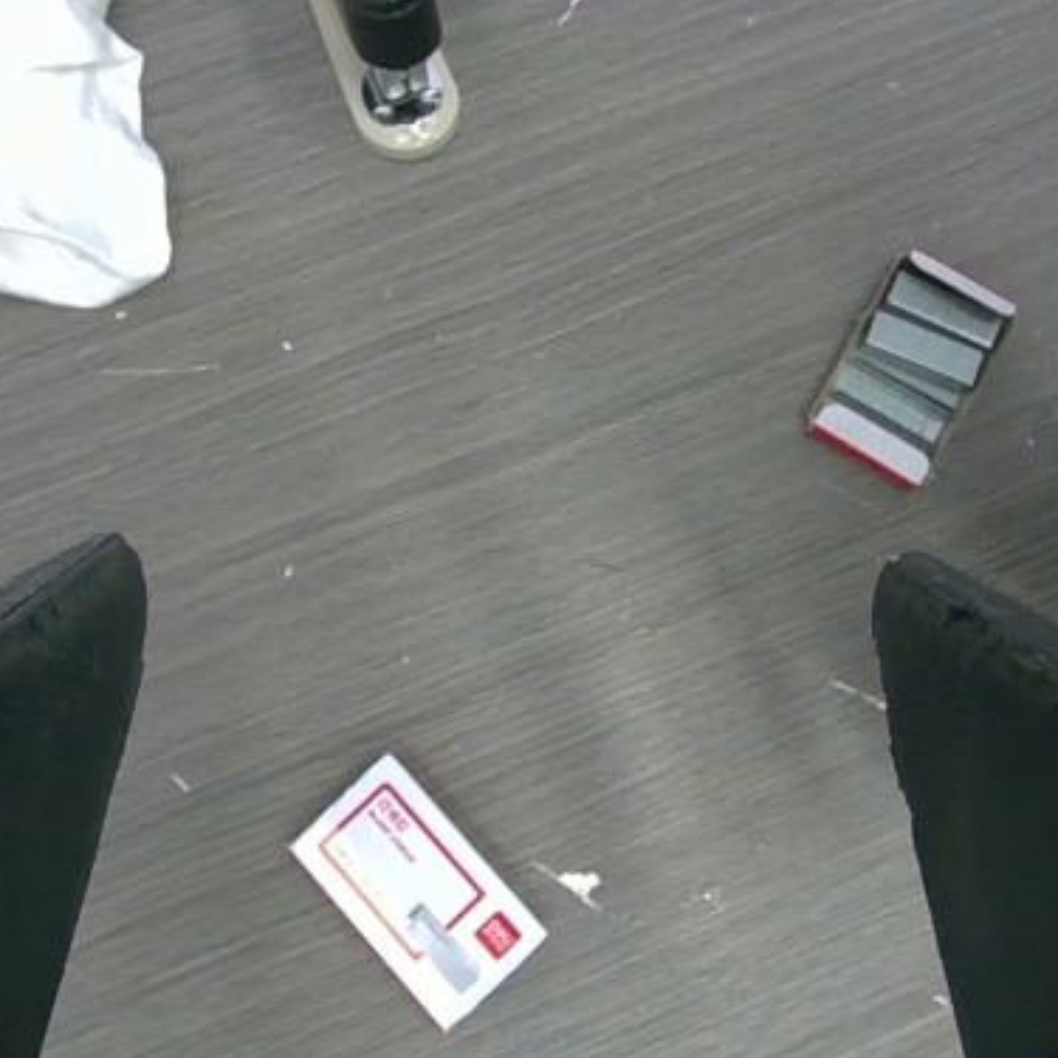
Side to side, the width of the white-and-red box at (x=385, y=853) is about 3.8 centimeters.
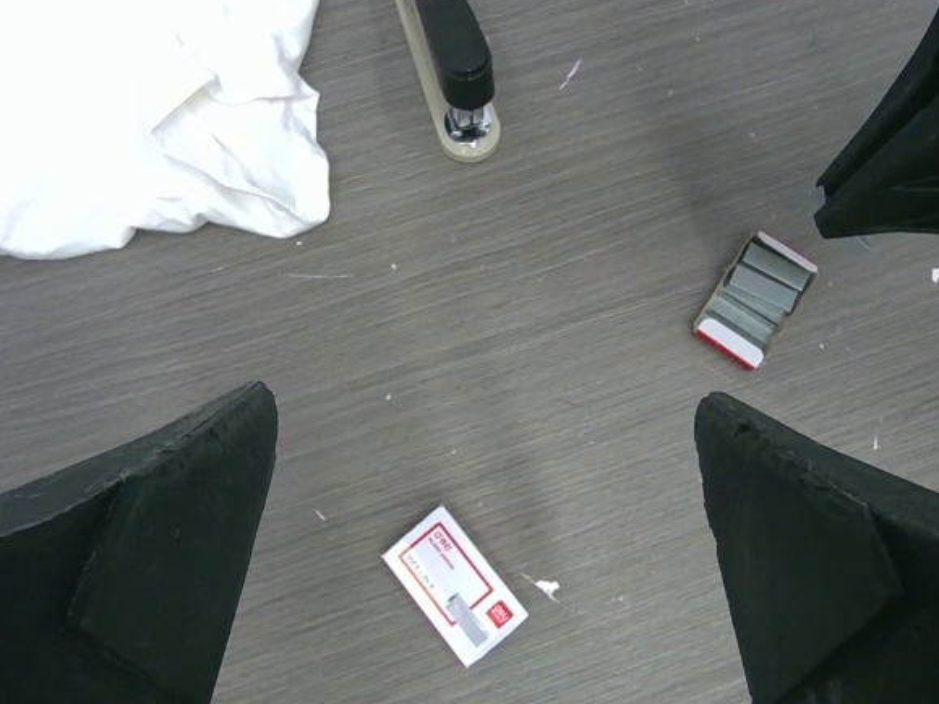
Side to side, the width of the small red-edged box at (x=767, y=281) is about 4.0 centimeters.
